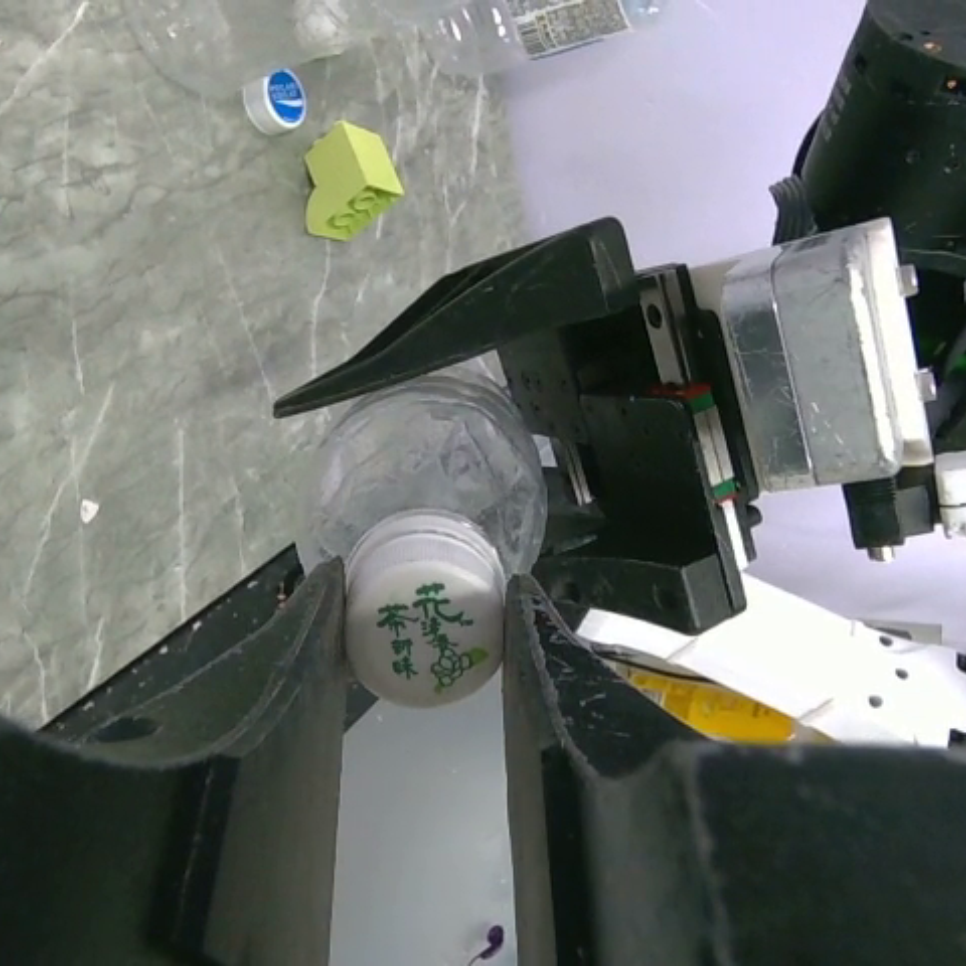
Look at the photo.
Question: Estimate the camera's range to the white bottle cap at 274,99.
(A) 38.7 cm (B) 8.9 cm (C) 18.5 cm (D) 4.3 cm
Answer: A

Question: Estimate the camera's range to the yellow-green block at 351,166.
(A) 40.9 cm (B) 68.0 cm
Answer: A

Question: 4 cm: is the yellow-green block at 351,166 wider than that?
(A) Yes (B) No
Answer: A

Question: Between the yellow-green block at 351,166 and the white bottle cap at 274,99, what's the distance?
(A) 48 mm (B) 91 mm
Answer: A

